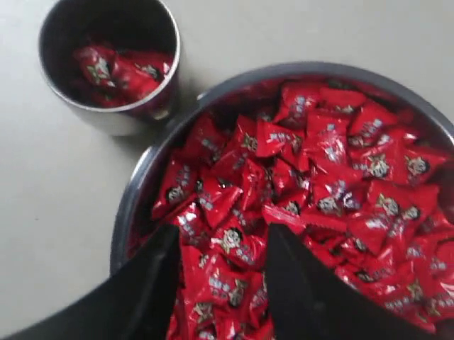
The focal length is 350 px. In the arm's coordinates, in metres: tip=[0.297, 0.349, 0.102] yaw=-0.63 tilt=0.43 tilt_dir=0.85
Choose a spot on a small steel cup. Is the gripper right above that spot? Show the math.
Small steel cup: at (140, 25)
Spot straight below the gripper: (216, 218)
Gap right in the picture ≈ -0.044 m
Gap up in the picture ≈ 0.109 m
Picture right, in the arm's axes = (cos(yaw), sin(yaw)) = (cos(-0.63), sin(-0.63)) = (0.808, -0.589)
Picture up, in the arm's axes = (-sin(yaw), cos(yaw)) = (0.589, 0.808)
Move = gap right × picture right + gap up × picture up = -0.044 × (0.808, -0.589) + 0.109 × (0.589, 0.808) = (0.029, 0.114) m
Target = tip + move = (0.297, 0.349) + (0.029, 0.114) = (0.326, 0.463) m
Length of the move = √(0.029² + 0.114²) = 0.118 m
Lined up (within 0.02 m)? 0.118 ≥ 0.02, so no
